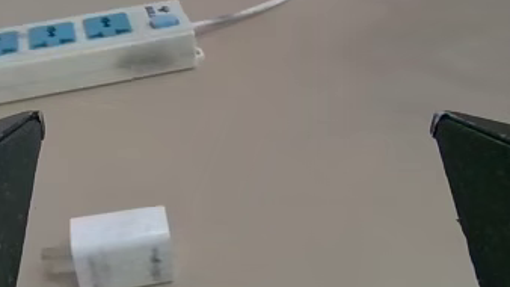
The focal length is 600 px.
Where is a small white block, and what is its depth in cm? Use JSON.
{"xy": [121, 248], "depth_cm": 25.8}
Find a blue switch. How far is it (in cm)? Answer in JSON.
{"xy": [0, 44], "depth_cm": 40.7}
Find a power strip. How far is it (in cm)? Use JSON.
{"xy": [124, 44], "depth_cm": 40.1}
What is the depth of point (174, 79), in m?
0.409
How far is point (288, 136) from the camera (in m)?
0.356
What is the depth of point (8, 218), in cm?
8.4
